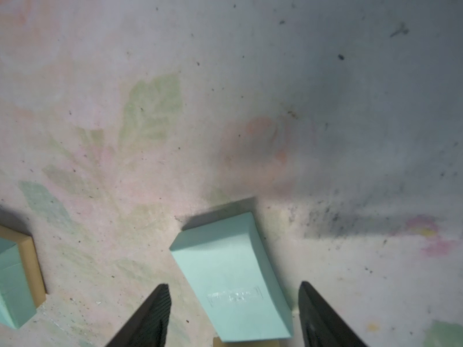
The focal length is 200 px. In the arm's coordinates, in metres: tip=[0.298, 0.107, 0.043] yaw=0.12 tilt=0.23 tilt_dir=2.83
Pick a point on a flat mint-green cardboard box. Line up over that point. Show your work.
Flat mint-green cardboard box: pixel (218, 255)
Where the gripper would land: (235, 265)
Gap right in the image ≈ -0.010 m
Gap up in the image ≈ 0.006 m
Image right, in the arm's axes = (cos(yaw), sin(yaw)) = (cos(0.12), sin(0.12)) = (0.993, 0.120)
Image up, in the arm's axes = (-sin(yaw), cos(yaw)) = (-0.120, 0.993)
Move = gap right · image right + gap up · image up = -0.010 · (0.993, 0.120) + 0.006 · (-0.120, 0.993) = (-0.011, 0.005) m
New position = tip + move = (0.298, 0.107) + (-0.011, 0.005) = (0.287, 0.112) m
Length of the move = √((-0.011)² + 0.005²) = 0.012 m
Lined up already (within 0.02 m)? 0.012 < 0.02, so yes
